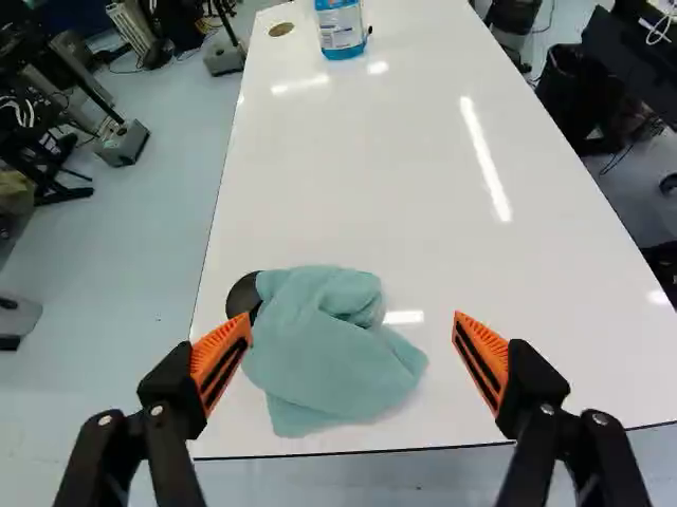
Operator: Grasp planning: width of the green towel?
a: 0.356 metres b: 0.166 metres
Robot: b
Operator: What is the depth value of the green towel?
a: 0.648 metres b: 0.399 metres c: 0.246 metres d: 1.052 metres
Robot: c
